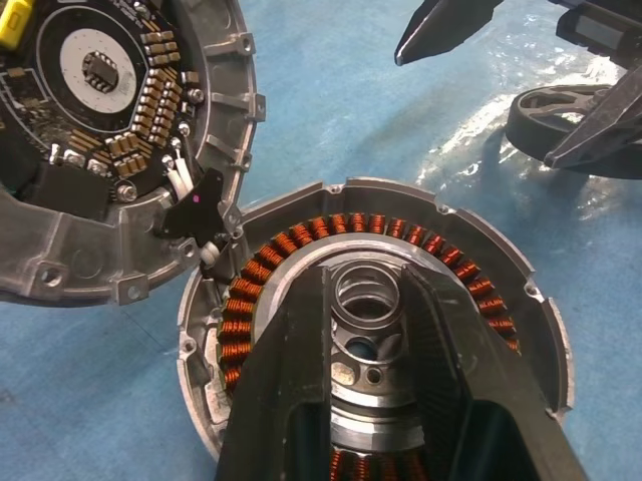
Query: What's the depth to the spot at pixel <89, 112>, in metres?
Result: about 0.077 metres
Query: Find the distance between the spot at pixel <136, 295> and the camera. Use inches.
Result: about 3.2 inches
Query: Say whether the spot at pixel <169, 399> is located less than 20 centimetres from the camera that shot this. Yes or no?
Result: yes
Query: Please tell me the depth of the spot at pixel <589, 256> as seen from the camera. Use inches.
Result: about 6.2 inches
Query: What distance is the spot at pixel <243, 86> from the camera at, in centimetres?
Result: about 10.8 centimetres
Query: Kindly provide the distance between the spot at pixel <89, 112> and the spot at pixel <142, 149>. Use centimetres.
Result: about 1.3 centimetres
